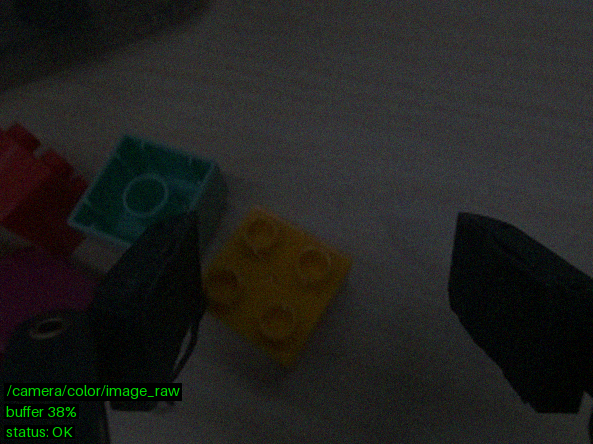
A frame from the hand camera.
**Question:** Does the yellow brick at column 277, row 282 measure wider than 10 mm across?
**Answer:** yes

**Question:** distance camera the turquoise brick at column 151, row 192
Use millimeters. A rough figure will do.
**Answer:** approximately 123 mm

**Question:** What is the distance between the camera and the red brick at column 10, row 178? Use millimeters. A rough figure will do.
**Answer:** approximately 111 mm

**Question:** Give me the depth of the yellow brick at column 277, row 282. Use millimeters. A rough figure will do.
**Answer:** approximately 107 mm

